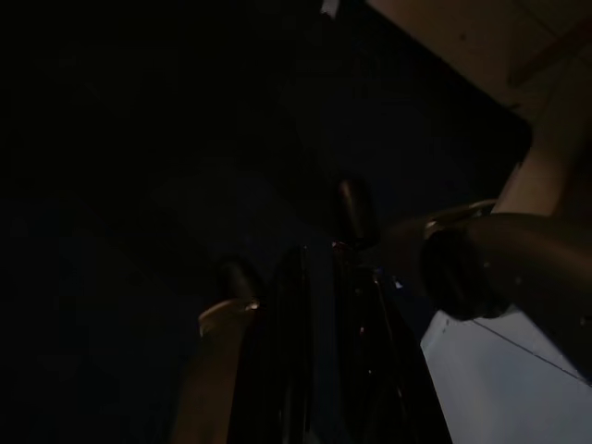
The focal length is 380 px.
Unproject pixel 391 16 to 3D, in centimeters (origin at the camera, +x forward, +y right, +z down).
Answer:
(65.7, 16.2, -35.9)

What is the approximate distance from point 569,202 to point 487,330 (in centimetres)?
31.2

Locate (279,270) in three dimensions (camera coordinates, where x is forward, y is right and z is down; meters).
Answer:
(0.084, -0.004, 0.011)

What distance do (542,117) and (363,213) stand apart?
1.445 feet

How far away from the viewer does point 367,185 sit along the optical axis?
67.1 centimetres

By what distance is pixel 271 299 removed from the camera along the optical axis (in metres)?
0.077

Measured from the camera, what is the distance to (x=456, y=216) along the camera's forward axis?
31.9 cm

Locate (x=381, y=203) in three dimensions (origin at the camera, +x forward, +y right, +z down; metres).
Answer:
(0.682, 0.149, -0.033)

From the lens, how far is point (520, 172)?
0.758 metres

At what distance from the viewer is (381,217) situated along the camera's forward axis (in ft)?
2.243

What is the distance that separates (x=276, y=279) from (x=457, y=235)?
236 millimetres

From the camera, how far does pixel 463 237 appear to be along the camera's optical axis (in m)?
0.274

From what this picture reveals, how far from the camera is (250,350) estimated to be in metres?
0.068

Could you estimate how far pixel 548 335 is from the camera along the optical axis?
20.8cm

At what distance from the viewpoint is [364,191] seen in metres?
0.665
